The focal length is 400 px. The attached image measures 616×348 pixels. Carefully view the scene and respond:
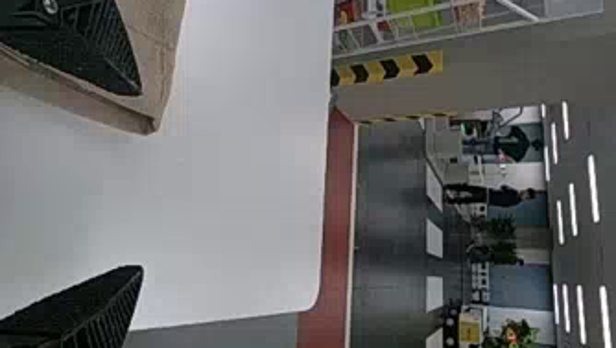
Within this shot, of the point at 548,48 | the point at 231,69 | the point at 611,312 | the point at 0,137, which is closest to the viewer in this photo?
the point at 0,137

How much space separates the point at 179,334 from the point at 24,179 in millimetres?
1365

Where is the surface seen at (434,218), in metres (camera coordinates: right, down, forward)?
(2.297, 0.809, 7.375)

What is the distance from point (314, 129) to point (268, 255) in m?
0.226

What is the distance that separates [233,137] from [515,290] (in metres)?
13.435

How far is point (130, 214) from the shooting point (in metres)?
0.306

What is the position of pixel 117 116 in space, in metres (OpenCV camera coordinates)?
(-0.135, -0.040, 0.278)

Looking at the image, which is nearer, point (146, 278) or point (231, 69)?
point (146, 278)

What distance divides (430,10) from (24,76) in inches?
65.42

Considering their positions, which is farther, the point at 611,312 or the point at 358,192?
the point at 611,312

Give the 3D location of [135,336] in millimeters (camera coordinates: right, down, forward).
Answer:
(-558, 525, 1263)

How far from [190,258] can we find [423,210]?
641.7 centimetres

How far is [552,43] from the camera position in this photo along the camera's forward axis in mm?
2067

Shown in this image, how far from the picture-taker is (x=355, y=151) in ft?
11.104

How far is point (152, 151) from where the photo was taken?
0.331 m

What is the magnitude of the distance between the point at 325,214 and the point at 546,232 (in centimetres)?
1135.0

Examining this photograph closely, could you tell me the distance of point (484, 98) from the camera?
2.702 meters

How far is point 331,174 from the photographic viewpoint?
9.485ft

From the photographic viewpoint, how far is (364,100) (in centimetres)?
286.7

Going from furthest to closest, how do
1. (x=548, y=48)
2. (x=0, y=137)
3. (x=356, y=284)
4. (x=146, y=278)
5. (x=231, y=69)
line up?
(x=356, y=284), (x=548, y=48), (x=231, y=69), (x=146, y=278), (x=0, y=137)

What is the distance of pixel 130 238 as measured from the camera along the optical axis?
304 millimetres

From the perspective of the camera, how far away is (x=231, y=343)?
5.636ft

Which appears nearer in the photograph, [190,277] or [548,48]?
[190,277]
